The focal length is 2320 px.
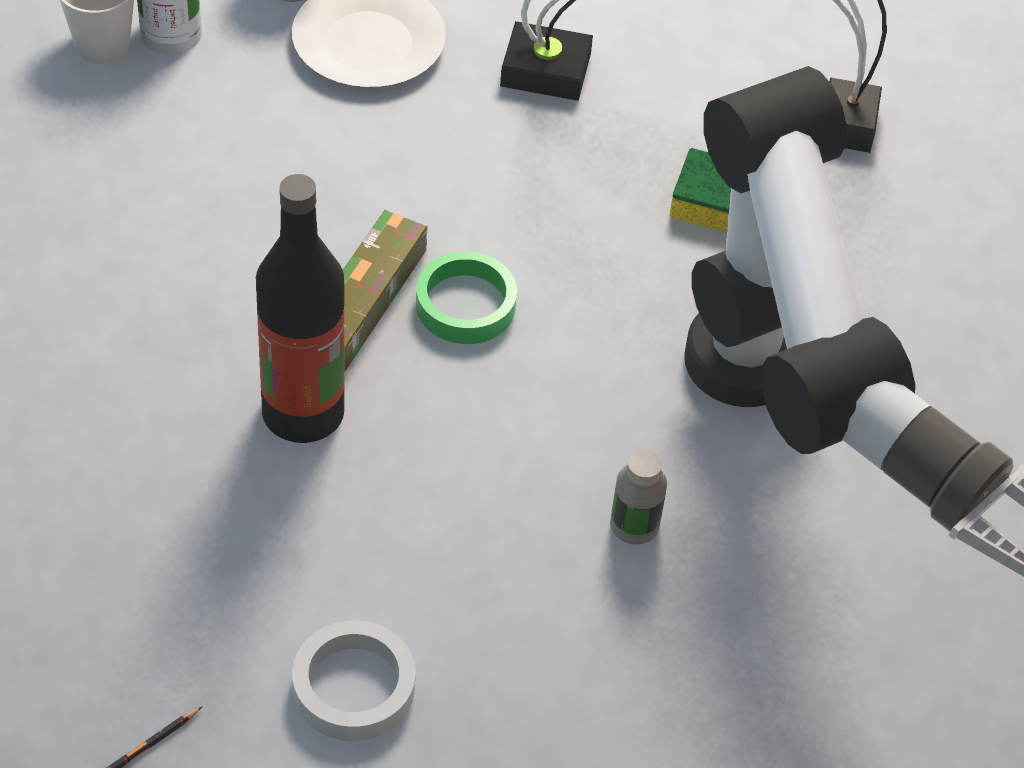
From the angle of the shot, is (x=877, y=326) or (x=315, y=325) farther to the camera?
(x=315, y=325)

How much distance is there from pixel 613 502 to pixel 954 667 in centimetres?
32.9

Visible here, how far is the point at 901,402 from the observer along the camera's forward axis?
1.816 m

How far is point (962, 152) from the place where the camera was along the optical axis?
239.7 centimetres

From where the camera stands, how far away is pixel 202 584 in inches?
79.52

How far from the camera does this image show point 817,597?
2.047 meters

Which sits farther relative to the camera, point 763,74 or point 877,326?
point 763,74

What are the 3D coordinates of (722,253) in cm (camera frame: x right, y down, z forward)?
(19.0, -11.8, 209.7)

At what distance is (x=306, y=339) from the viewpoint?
2.003 m

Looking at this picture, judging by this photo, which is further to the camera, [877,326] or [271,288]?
[271,288]

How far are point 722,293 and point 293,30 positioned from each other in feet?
2.015

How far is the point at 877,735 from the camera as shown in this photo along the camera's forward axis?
1.965 meters

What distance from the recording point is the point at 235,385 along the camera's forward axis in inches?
84.91

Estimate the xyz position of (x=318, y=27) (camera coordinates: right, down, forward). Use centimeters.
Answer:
(-20.4, -37.5, 244.5)

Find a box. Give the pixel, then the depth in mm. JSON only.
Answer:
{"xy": [378, 275], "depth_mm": 2201}

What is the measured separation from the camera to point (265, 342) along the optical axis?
2.028 meters

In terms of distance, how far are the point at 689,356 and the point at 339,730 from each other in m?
0.509

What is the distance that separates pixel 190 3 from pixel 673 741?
937mm
